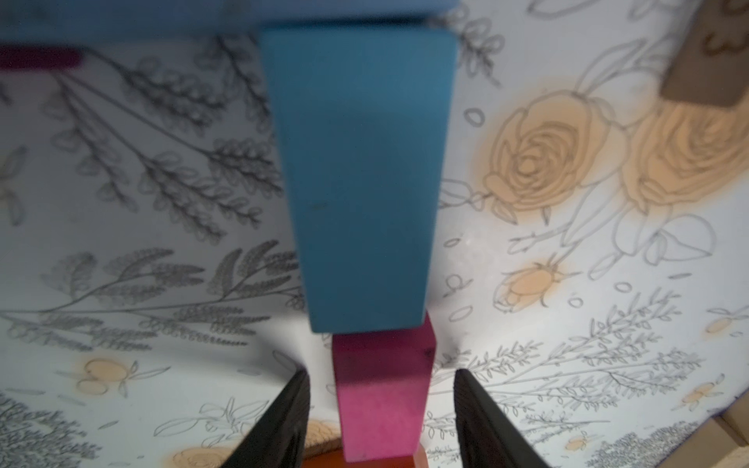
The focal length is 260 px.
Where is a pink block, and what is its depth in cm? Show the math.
Pixel: (383, 363)
Edge pixels: (337, 395), (429, 384)
Size in pixels = sqrt((429 - 337)**2 + (395 - 384)**2) = 93 px
Real size ~ 2.6 cm
Distance from the camera = focal length * real size / size in pixels = 260 * 2.6 / 93 = 7.3 cm
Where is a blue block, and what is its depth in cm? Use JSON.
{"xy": [360, 83], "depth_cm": 3.9}
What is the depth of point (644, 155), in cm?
6.4
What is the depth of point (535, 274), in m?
0.080
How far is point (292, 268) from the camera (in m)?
0.071
